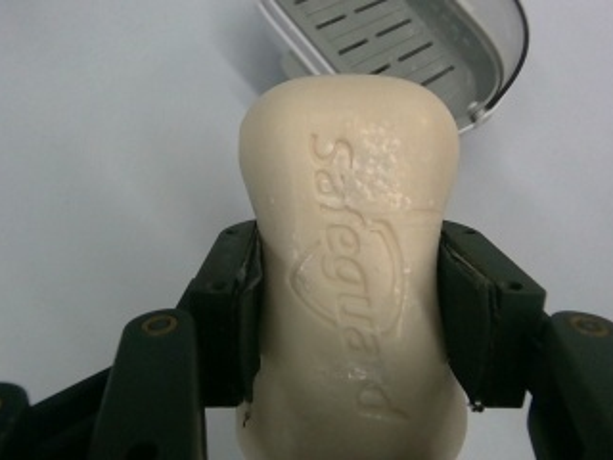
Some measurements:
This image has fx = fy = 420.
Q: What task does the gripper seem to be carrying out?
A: Moving a bar of soap
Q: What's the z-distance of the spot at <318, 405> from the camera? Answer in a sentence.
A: The distance between the lens and the spot at <318, 405> is 0.075 meters.
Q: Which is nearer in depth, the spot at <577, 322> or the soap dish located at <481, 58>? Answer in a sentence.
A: In this photo, of the spot at <577, 322> and the soap dish located at <481, 58>, the one closer to the camera is the spot at <577, 322>.
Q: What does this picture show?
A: A dark two-jawed gripper holds a cream-coloured bar of soap above a pale surface, with a grey slotted dish behind it.
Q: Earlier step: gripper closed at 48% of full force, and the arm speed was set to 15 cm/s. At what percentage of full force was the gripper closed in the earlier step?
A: 48%
